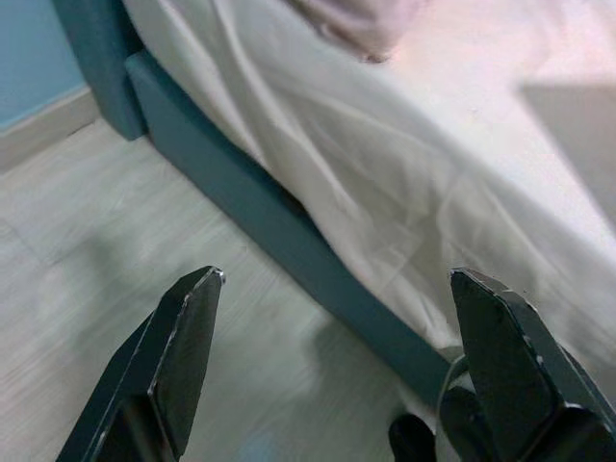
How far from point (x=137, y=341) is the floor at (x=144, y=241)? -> 0.640 meters
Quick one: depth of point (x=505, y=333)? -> 0.080 meters
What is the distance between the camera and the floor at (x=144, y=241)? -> 0.666 meters
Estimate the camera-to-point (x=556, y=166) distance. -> 0.250 meters
